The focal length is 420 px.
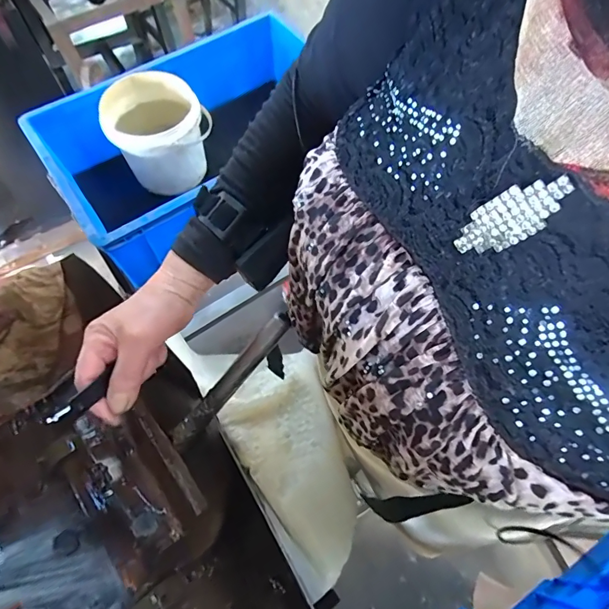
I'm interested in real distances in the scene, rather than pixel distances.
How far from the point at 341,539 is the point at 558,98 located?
17.70 inches

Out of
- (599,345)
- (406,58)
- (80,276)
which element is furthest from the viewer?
(80,276)

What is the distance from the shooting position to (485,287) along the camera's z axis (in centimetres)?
19.4

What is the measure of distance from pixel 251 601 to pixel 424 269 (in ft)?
1.50

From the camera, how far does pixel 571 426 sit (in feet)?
0.58

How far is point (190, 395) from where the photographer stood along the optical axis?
459mm

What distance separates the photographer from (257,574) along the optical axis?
48.2 cm

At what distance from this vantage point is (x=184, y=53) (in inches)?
29.74

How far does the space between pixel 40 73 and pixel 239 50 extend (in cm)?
70.3

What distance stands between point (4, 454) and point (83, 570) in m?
0.26

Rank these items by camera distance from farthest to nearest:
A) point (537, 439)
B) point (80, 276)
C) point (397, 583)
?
point (397, 583) → point (80, 276) → point (537, 439)

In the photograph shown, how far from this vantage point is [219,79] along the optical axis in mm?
845

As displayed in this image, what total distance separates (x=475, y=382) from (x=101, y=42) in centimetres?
202.4

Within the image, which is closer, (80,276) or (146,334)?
(146,334)

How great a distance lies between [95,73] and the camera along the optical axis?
1.13 meters

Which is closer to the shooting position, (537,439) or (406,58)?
(537,439)

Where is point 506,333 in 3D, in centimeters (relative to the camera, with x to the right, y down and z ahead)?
(9.2, 1.3, 18.9)

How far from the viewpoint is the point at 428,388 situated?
203mm

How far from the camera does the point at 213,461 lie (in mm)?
440

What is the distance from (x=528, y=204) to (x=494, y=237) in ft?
0.06

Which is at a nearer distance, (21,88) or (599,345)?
(599,345)

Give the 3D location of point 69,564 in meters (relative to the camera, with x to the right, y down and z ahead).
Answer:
(-0.234, 0.260, 0.416)

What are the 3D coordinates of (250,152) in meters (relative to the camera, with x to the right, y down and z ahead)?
(-0.046, -0.131, 0.359)
